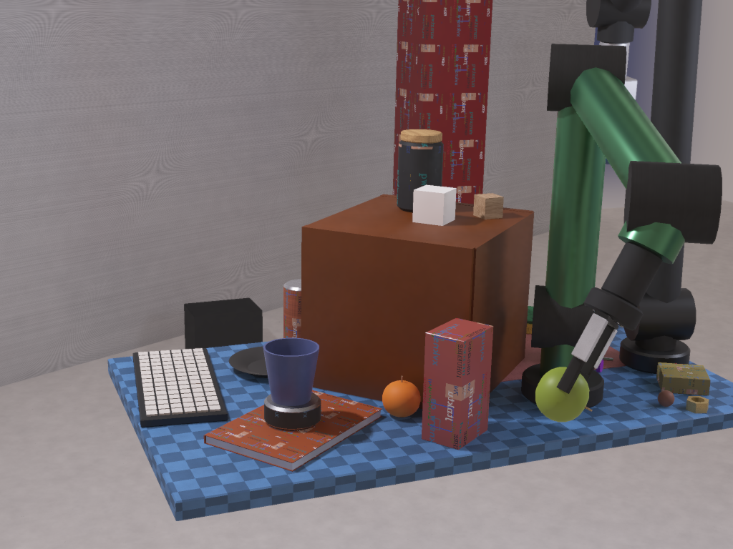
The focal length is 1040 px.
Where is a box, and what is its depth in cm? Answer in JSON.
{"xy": [683, 379], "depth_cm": 173.3}
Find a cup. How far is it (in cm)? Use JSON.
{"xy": [290, 369], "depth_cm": 150.5}
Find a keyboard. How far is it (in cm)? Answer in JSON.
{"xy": [177, 388], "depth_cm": 167.1}
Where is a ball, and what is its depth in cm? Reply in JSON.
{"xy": [666, 398], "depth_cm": 167.2}
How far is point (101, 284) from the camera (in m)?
4.192
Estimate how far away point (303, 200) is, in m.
4.955
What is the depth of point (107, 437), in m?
3.529
